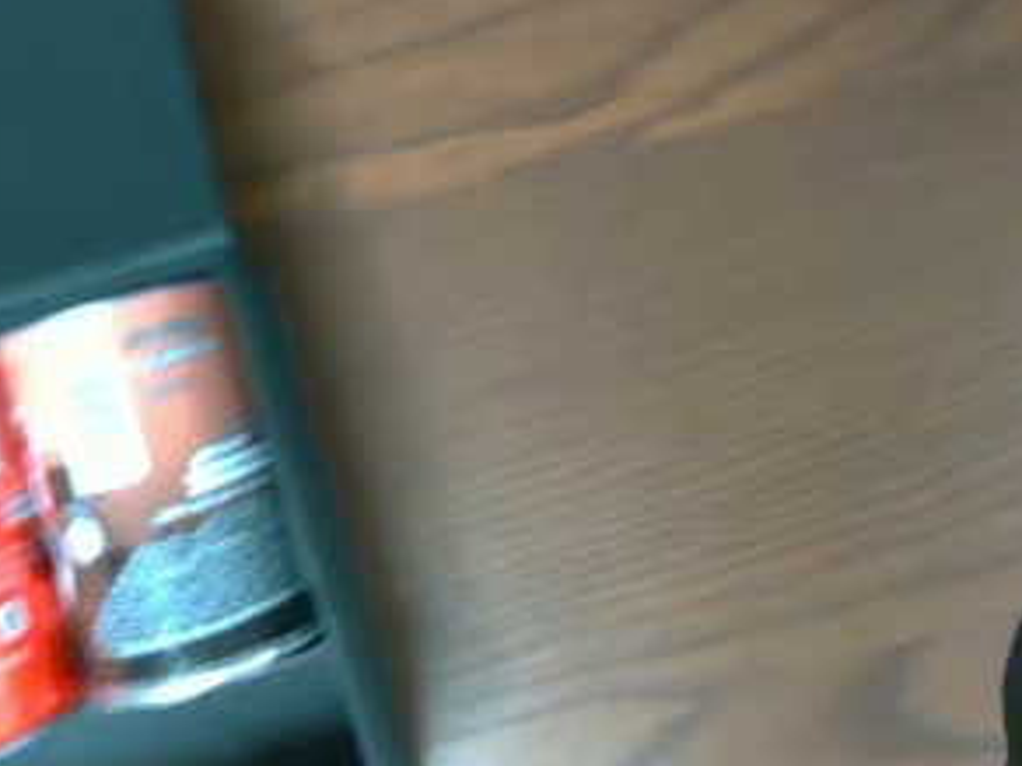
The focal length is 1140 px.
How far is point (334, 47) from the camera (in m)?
0.363
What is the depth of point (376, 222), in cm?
36.2
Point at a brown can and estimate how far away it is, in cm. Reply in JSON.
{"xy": [134, 403], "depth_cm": 28.4}
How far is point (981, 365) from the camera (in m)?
0.375
